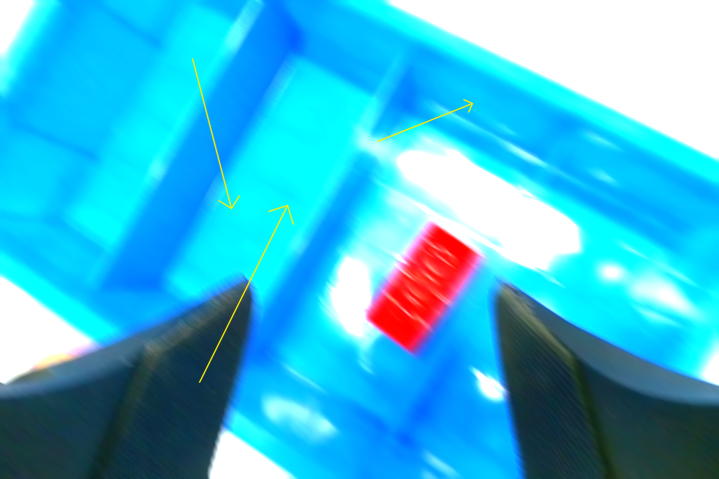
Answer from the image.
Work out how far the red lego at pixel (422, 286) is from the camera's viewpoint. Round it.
0.25 meters
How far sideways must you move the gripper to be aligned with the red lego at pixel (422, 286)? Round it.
right by 0.02 meters
